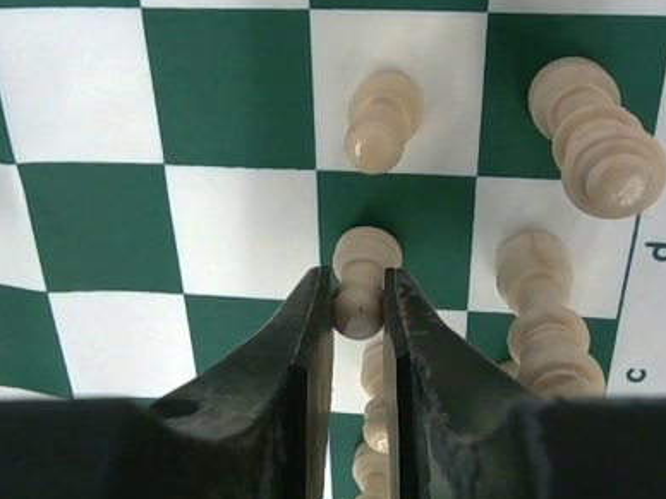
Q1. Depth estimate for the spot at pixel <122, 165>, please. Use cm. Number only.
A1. 16.4

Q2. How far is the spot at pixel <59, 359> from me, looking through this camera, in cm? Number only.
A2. 19.8

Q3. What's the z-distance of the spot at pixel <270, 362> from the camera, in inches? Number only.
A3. 3.7

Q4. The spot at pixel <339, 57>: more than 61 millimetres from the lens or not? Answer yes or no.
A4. Yes.

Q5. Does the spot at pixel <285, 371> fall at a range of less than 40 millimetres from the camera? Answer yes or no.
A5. No.

